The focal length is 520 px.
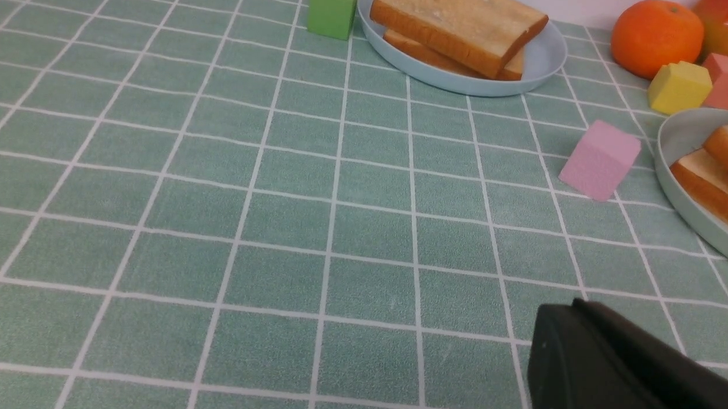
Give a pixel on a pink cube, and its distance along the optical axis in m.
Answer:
[599,158], 0.339 m

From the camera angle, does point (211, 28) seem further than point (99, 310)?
Yes

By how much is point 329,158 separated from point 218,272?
0.368 ft

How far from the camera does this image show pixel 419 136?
1.215ft

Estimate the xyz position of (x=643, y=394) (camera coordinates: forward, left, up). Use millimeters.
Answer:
(84, -45, -31)

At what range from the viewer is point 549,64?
1.541 ft

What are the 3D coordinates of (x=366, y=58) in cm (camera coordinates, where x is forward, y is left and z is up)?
(43.1, -0.2, 12.0)

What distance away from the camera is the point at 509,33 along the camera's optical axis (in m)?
0.42

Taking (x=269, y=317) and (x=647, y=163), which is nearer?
(x=269, y=317)

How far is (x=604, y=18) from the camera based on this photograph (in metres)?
0.54

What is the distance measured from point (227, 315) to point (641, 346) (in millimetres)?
184

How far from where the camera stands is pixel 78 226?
258mm

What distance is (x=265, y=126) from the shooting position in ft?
1.12

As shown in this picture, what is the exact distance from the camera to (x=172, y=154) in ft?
1.01

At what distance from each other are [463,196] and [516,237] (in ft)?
0.14

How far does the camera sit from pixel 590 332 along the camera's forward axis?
10.1cm

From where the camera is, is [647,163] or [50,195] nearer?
[50,195]

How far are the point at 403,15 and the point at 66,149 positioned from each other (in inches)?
10.24
